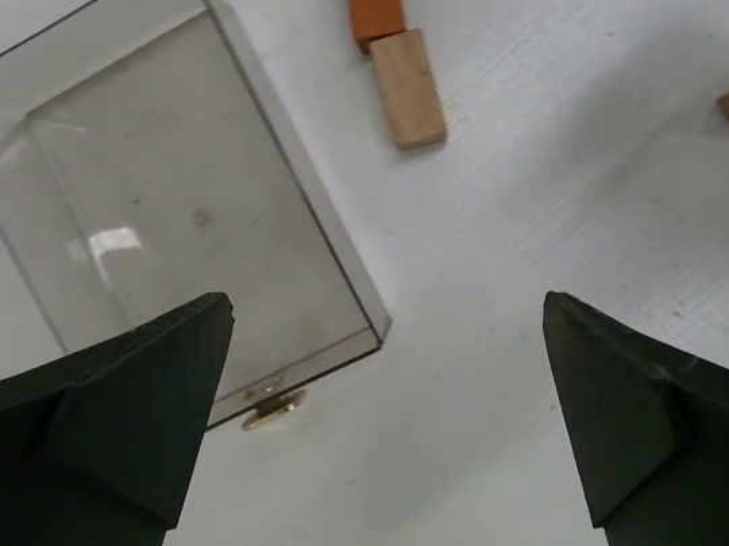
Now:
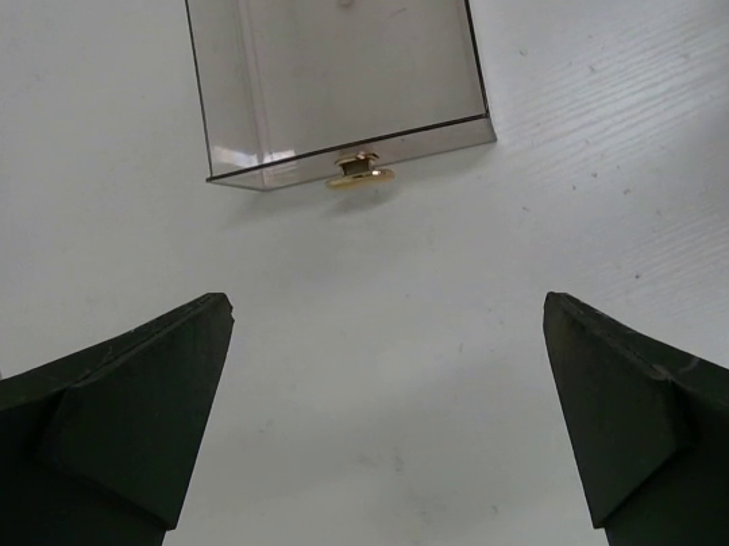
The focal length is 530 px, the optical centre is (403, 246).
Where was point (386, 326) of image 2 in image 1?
[344, 515]
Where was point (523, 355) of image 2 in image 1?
[476, 503]
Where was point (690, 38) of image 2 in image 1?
[537, 184]
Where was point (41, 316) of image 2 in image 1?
out of view
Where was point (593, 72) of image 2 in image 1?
[461, 234]
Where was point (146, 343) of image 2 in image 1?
on the gripper
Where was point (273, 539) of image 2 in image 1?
out of view
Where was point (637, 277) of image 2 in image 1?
[554, 406]
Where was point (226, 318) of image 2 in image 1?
on the gripper
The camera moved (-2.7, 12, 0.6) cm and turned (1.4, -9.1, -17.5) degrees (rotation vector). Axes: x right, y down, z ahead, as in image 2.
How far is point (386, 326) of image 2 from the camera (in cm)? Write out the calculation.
Match in image 1: (344, 515)
Lens distortion: small
With the camera's turn undone = (344, 515) rotated by (-1.4, 9.1, 17.5) degrees = (347, 509)
Parallax in y = 509 - 326 = 183 px
Pixels from centre = 509 - 246 = 263 px
Depth = (focal length * move down - pixels from centre * move ahead) / parallax = (530 * 12 - 263 * 0.6) / 183 = (6360 - 157.8) / 183 = 6202.2 / 183 = 33.9 cm
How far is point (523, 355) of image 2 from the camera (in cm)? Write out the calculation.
Match in image 1: (476, 503)
Lens distortion: small
With the camera's turn undone = (476, 503) rotated by (-1.4, 9.1, 17.5) degrees = (477, 549)
Parallax in y = 549 - 355 = 194 px
Pixels from centre = 549 - 246 = 303 px
Depth = (focal length * move down - pixels from centre * move ahead) / parallax = (530 * 12 - 303 * 0.6) / 194 = (6360 - 181.8) / 194 = 6178.2 / 194 = 31.8 cm
